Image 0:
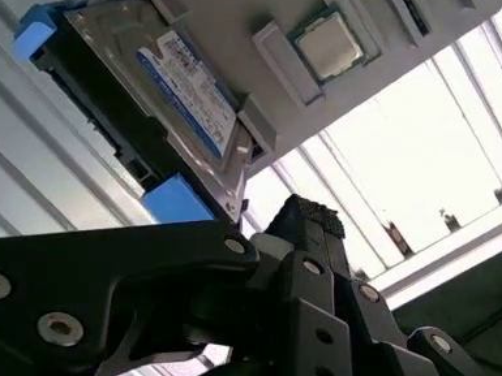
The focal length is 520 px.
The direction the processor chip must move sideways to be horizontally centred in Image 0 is left.
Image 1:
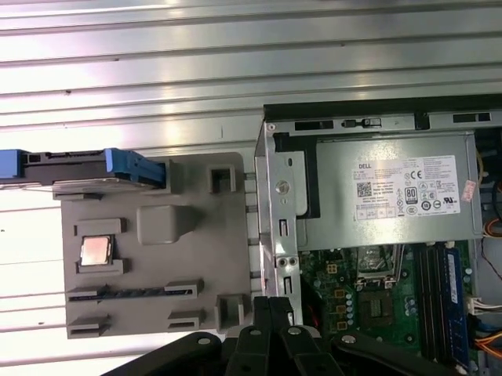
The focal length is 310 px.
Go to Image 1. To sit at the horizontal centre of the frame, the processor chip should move right.
